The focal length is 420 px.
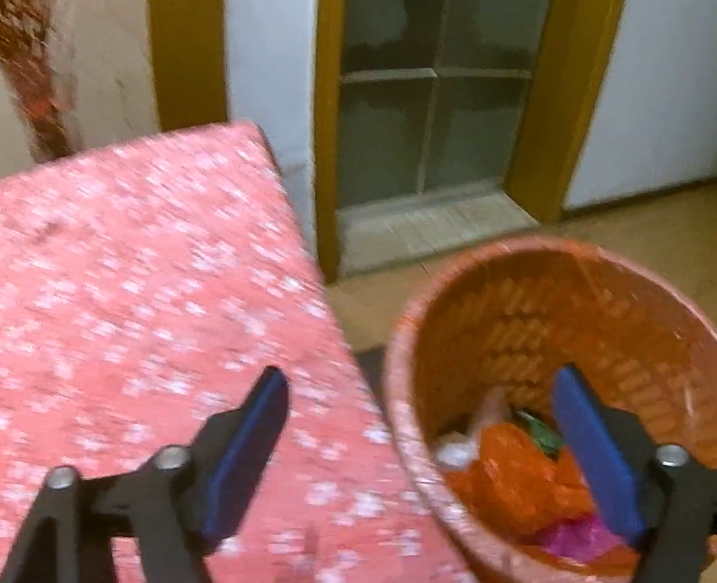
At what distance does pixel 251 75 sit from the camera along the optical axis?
2.692 feet

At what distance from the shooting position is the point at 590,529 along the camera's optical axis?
0.919 feet

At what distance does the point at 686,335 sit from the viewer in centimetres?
27.4

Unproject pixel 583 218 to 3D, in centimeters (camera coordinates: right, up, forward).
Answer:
(101.0, 32.4, 169.4)

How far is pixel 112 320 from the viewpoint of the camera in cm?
23.9

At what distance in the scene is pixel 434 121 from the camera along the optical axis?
142.8 centimetres

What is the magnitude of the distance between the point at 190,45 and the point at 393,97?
773 millimetres

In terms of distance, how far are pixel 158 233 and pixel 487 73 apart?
1.436m

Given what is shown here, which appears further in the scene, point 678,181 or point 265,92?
point 678,181

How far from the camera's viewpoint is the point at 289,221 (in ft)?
1.046

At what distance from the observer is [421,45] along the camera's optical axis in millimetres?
1197

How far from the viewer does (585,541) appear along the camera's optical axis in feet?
0.914

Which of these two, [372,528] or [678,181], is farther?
[678,181]

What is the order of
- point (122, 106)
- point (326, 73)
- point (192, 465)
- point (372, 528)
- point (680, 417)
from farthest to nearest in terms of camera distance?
point (326, 73) > point (122, 106) > point (680, 417) > point (372, 528) > point (192, 465)

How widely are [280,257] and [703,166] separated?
9.469ft

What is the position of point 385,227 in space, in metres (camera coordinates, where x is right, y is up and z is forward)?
(0.100, 0.243, 1.585)

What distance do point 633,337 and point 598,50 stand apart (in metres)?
1.266

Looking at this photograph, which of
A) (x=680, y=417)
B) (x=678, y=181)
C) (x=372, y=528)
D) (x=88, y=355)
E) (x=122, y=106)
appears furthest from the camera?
(x=678, y=181)

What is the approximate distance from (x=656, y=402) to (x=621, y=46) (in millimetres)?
1437

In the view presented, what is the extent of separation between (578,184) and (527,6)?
767 millimetres

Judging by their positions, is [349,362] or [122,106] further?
[122,106]

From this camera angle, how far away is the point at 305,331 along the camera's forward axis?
0.795ft

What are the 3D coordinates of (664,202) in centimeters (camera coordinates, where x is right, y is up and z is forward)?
(170.8, 49.0, 188.1)
